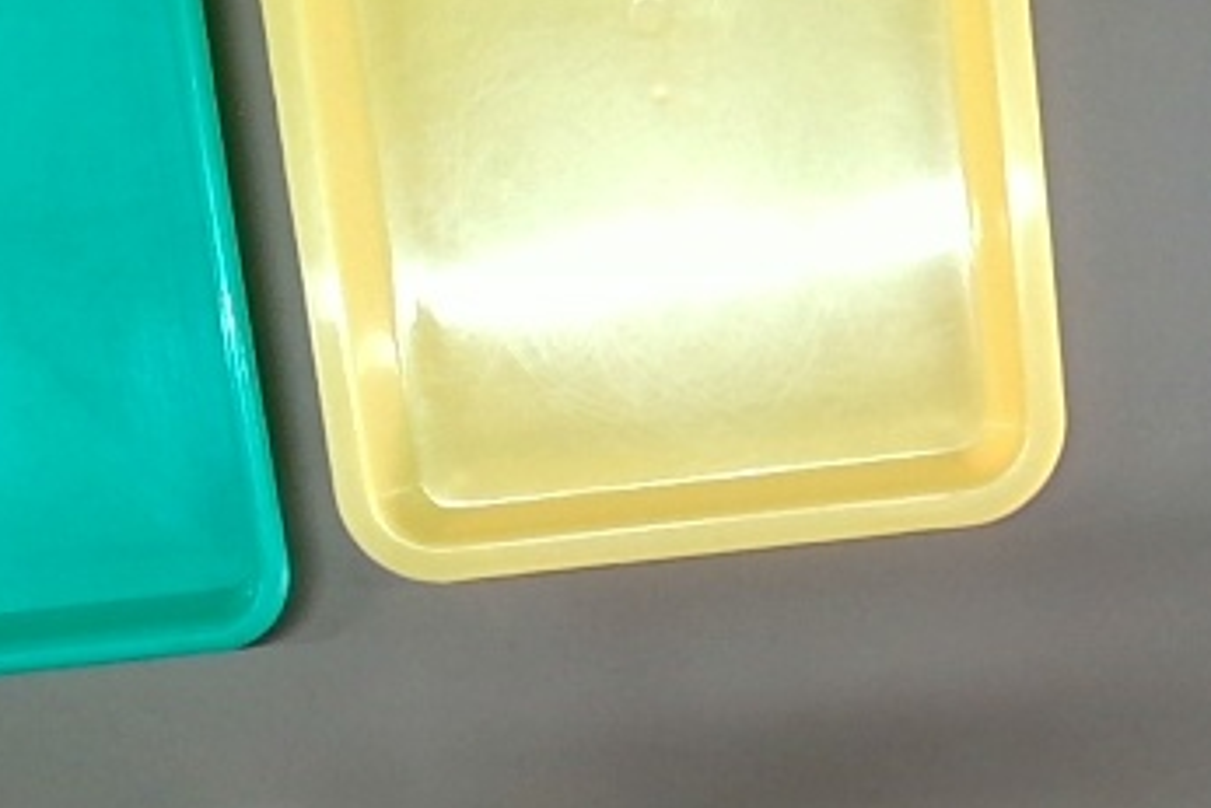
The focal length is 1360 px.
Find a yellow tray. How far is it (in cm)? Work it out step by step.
Pixel: (645, 8)
Opposite edges: (283, 146), (1029, 78)
Apparent size = √((1029 - 283)² + (146 - 78)²) = 749 px
True size ≈ 26.3 cm
Distance from the camera = focal length · true size / apparent size = 1360 · 26.3 / 749 = 47.8 cm
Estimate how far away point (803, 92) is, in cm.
49.7
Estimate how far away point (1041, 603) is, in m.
0.519
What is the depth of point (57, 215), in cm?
50.7
